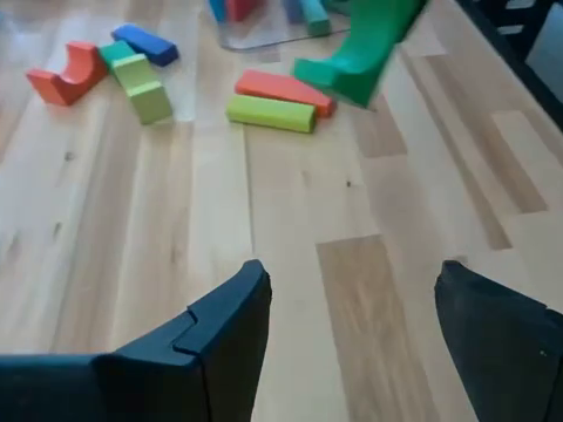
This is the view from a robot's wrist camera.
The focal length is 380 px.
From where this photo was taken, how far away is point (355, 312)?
23 cm

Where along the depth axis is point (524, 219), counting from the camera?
26 cm

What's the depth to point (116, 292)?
25 cm

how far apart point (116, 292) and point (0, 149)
19 cm

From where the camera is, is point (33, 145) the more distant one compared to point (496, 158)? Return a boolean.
true

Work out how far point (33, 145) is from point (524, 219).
40 cm

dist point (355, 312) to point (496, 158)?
18 cm

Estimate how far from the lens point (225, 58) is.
41 cm

